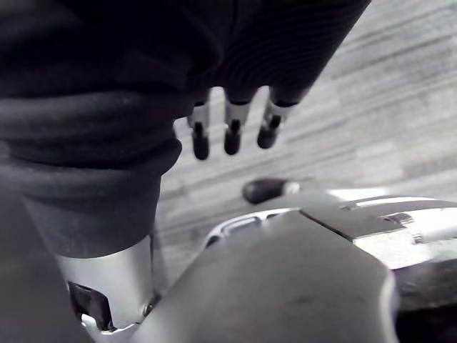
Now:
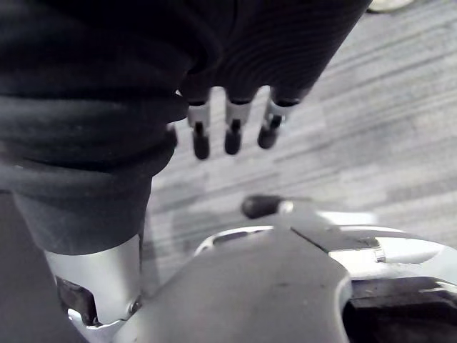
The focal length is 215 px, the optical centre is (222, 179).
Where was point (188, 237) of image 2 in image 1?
[195, 225]
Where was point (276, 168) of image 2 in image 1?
[290, 149]
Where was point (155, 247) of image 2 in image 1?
[158, 238]
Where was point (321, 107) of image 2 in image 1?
[334, 85]
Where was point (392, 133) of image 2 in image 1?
[406, 110]
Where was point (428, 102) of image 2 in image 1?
[438, 79]
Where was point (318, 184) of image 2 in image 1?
[333, 163]
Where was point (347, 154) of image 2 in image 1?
[362, 132]
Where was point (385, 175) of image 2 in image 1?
[401, 152]
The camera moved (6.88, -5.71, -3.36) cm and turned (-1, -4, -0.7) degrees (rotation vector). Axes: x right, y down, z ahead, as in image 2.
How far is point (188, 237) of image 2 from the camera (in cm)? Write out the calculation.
Match in image 1: (195, 225)
Lens distortion: small
With the camera's turn undone = (195, 225) rotated by (1, 4, 0.7) degrees = (210, 221)
Parallax in x = 210 - 188 = 22 px
Pixels from centre = 210 - 222 = -12 px
Depth = (focal length · move right - pixels from centre · move ahead) / parallax = (215 · 6.88 - (-12) · (-3.36)) / 22 = (1479.2 - 40.32) / 22 = 1438.88 / 22 = 65.4 cm
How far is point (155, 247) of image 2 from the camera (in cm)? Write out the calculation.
Match in image 1: (158, 238)
Lens distortion: small
With the camera's turn undone = (158, 238) rotated by (1, 4, 0.7) degrees = (174, 232)
Parallax in x = 174 - 155 = 19 px
Pixels from centre = 174 - 222 = -48 px
Depth = (focal length · move right - pixels from centre · move ahead) / parallax = (215 · 6.88 - (-48) · (-3.36)) / 19 = (1479.2 - 161.28) / 19 = 1317.92 / 19 = 69.4 cm
